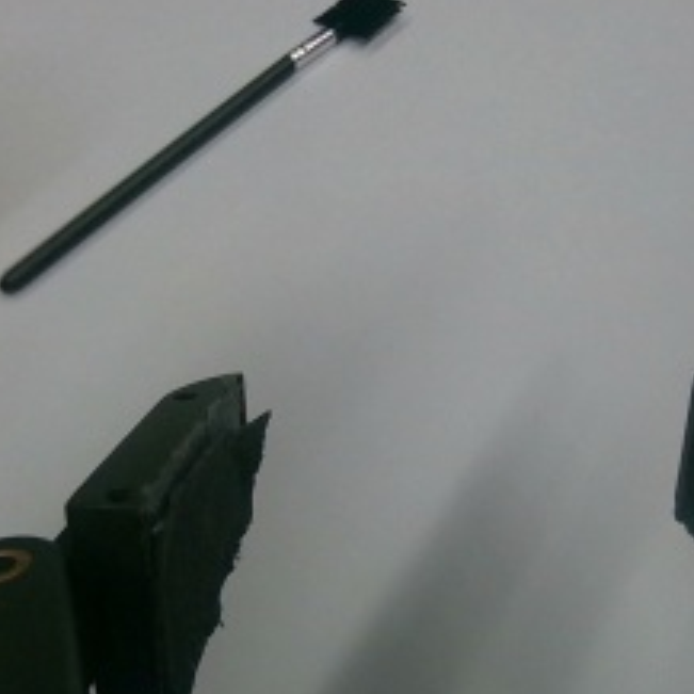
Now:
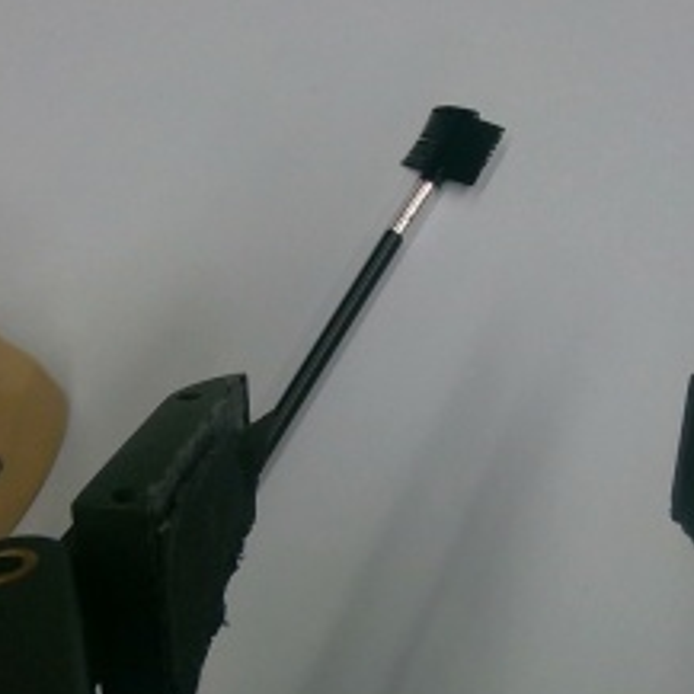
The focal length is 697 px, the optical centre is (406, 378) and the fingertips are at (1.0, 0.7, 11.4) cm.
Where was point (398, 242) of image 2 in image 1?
[293, 67]
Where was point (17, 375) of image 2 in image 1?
out of view
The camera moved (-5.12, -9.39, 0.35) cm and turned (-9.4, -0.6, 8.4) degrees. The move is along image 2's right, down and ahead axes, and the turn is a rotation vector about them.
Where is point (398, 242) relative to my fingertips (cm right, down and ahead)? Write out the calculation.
Match in image 1: (293, 67)
Lens distortion: small
Without the rotation = (293, 67) rotated by (9.4, 0.6, -8.4) degrees = (233, -59)
Shift in y = -59 - 242 = -301 px
Pixels from centre = -59 - 378 = -437 px
Depth = (focal length * move down - pixels from centre * move ahead) / shift = (697 * (-9.39) - (-437) * 0.35) / (-301) = (-6544.83 - (-152.95)) / (-301) = -6391.88 / (-301) = 21.2 cm
Right of the camera = (x - centre x) * depth / focal length = (398 - 406) * 21.2 / 697 = -0.2 cm
Down from the camera = (y - centre y) * depth / focal length = (242 - 378) * 21.2 / 697 = -4.1 cm
Offset = (right, down, depth) - fingertips = (-0.2, -4.1, 21.2) - (1.0, 0.7, 11.4) = (-1.2, -4.8, 9.8) cm
Between the fingers? no
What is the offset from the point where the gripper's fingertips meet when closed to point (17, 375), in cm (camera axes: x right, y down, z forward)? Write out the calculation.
Match in image 1: out of view, so can't triangulate
Estimated depth ≈ 17.0 cm
Right of the camera = (x - centre x) * depth / focal length = (17 - 406) * 17.0 / 697 = -9.5 cm
Down from the camera = (y - centre y) * depth / focal length = (375 - 378) * 17.0 / 697 = -0.1 cm
Offset = (right, down, depth) - fingertips = (-9.5, -0.1, 17.0) - (1.0, 0.7, 11.4) = (-10.5, -0.8, 5.6) cm
Between the fingers? no
